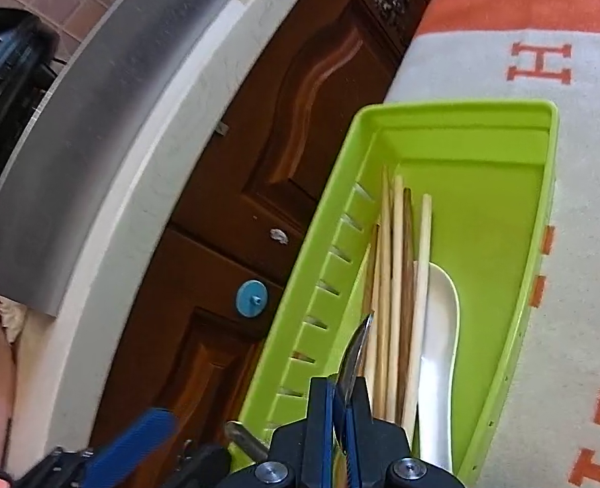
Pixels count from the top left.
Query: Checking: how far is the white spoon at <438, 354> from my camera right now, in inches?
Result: 7.1 in
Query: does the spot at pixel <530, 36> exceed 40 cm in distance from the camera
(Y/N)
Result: N
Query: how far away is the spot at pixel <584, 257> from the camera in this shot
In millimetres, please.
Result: 163 mm
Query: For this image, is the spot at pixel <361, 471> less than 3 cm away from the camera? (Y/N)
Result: N
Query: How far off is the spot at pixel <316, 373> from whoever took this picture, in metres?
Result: 0.222 m
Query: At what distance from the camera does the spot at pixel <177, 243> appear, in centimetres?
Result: 33.1 cm
